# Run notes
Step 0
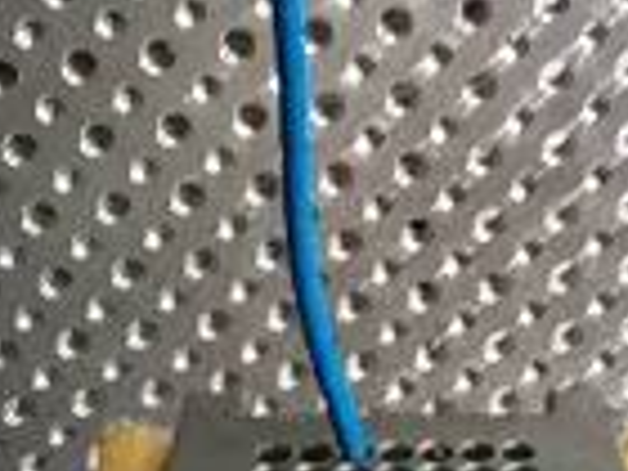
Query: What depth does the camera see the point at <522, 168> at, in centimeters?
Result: approximately 36.0cm
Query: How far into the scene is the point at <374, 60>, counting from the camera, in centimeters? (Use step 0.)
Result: approximately 34.9cm
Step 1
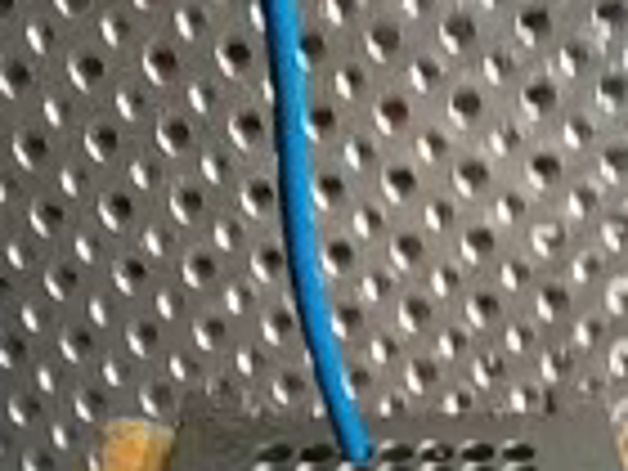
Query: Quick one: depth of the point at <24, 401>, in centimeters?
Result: approximately 41.0cm
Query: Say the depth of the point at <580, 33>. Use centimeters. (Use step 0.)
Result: approximately 34.3cm
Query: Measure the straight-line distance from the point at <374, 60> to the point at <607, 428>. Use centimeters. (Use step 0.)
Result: approximately 23.5cm
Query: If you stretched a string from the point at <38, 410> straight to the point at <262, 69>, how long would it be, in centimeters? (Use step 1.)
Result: approximately 13.0cm
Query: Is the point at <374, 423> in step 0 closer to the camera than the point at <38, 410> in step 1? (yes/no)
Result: yes
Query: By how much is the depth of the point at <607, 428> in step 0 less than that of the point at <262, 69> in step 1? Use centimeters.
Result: 24.0cm
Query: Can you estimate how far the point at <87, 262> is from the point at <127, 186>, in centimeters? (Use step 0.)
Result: approximately 2.6cm
